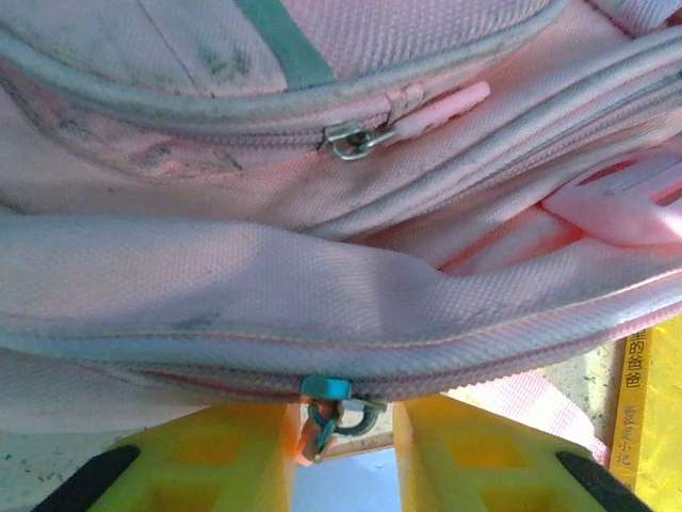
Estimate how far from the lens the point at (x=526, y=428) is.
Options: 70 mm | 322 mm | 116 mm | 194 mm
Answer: 70 mm
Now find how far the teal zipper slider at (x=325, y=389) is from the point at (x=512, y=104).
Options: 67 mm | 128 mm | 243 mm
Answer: 67 mm
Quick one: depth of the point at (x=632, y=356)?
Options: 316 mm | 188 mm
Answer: 188 mm
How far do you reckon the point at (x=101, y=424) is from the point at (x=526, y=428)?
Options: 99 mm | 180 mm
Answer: 99 mm
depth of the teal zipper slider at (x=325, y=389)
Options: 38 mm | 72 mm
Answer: 72 mm
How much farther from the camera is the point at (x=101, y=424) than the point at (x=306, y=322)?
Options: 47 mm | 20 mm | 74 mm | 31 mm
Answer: 31 mm
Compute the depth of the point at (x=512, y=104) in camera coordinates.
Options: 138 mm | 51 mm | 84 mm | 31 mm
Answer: 84 mm
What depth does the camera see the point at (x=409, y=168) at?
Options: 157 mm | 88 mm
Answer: 88 mm
